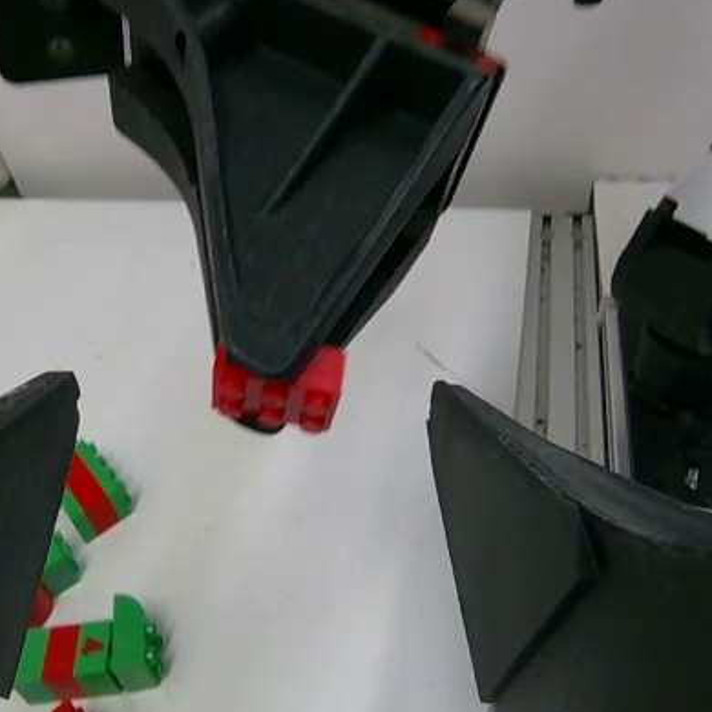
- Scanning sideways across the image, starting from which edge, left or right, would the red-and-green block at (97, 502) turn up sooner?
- left
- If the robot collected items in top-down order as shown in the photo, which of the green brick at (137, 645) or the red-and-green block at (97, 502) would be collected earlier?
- the red-and-green block
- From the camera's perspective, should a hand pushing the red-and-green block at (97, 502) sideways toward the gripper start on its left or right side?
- left
